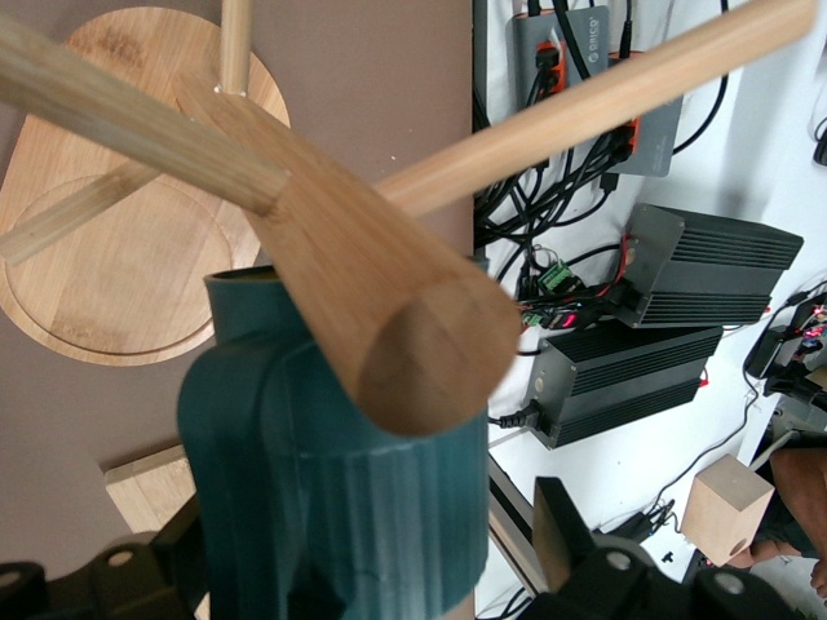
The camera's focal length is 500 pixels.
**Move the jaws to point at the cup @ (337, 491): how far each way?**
4 millimeters left and 37 millimeters up, then it's aligned.

